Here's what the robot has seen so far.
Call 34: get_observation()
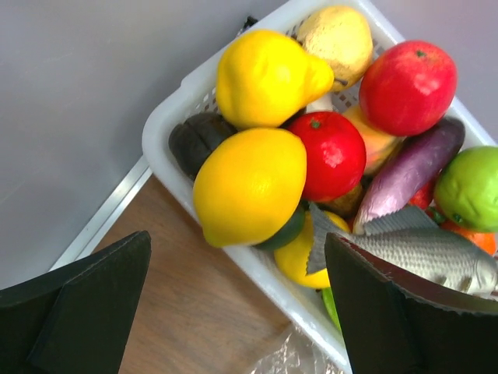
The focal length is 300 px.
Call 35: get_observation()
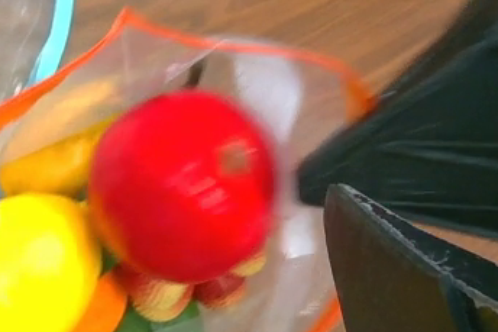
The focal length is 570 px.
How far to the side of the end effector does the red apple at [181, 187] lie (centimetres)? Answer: right 0.5
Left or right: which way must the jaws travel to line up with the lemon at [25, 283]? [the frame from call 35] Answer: left
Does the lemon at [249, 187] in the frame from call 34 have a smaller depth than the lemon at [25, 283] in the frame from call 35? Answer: yes
